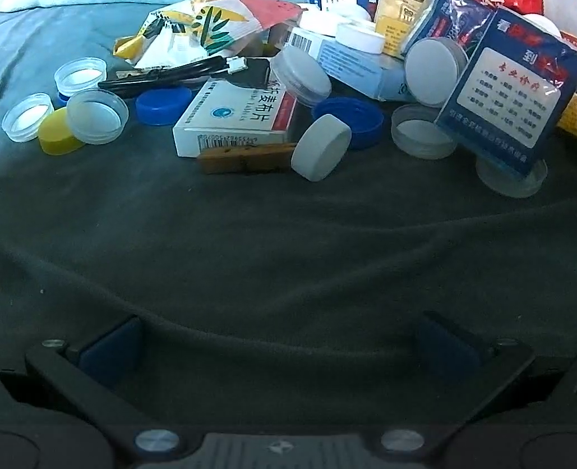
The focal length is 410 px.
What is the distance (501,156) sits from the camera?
20.9 centimetres

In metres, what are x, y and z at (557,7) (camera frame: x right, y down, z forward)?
(0.288, -0.232, 0.313)

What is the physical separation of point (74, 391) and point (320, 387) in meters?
0.101

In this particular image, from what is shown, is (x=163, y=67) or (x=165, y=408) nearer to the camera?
(x=165, y=408)

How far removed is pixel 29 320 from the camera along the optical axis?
0.160 meters

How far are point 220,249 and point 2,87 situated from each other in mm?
331

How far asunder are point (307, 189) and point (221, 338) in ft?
0.323

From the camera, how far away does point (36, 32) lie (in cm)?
44.2

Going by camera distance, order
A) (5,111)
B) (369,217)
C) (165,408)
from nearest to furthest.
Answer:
(165,408)
(369,217)
(5,111)

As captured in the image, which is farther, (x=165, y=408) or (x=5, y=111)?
(x=5, y=111)

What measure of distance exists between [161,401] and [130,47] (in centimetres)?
29.2

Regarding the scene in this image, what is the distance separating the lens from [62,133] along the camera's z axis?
24.7cm

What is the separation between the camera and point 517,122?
200 millimetres

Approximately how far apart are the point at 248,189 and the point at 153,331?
97 mm

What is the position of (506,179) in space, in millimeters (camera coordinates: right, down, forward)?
(130, -31, 218)

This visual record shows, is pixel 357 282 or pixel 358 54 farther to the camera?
pixel 358 54

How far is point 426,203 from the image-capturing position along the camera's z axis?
21.7 centimetres

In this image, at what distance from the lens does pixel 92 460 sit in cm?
4.7

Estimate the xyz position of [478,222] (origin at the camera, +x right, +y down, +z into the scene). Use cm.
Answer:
(10.2, -0.5, 20.5)

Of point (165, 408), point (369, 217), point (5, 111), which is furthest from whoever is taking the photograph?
point (5, 111)

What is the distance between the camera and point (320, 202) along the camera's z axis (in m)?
0.216

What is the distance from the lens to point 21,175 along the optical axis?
23.2 centimetres

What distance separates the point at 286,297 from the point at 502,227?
0.125m
